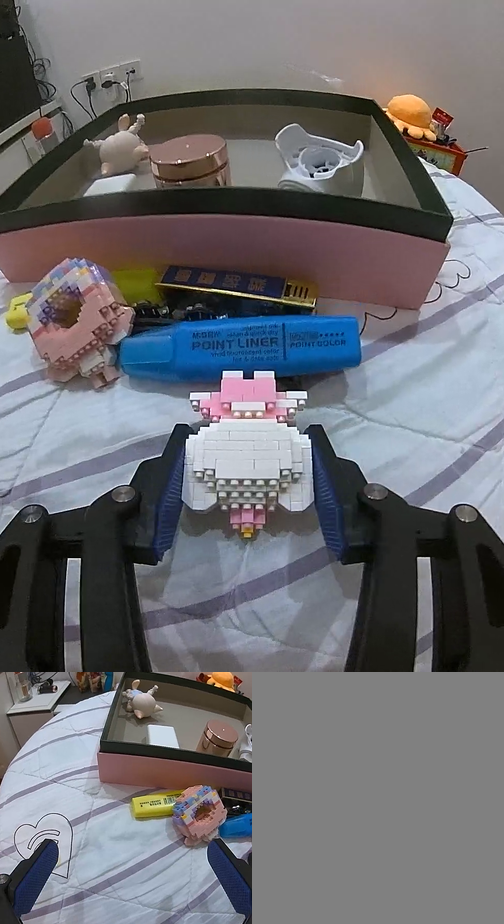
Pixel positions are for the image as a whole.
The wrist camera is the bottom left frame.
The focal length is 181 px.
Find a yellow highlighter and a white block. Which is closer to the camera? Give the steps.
Yellow highlighter: pixel (153, 803), depth: about 18.5 cm
White block: pixel (163, 736), depth: about 22.9 cm
Comparison: 18.5 < 22.9
Answer: yellow highlighter
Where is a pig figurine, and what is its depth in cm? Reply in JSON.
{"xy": [143, 702], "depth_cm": 26.3}
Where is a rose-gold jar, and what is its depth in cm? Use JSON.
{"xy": [216, 737], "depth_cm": 19.6}
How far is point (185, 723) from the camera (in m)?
0.29
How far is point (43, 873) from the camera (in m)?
0.08
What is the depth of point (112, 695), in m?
0.34
